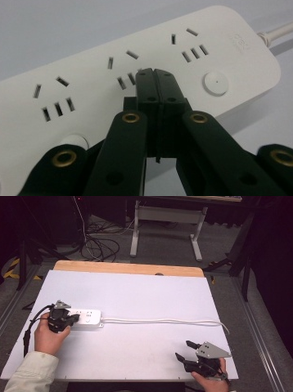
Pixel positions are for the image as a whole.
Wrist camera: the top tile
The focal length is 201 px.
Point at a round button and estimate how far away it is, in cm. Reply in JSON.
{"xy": [215, 83], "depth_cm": 11.1}
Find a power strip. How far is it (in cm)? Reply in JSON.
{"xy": [81, 79], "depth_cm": 10.9}
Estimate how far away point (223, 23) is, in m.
0.130
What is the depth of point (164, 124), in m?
0.083
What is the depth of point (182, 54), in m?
0.122
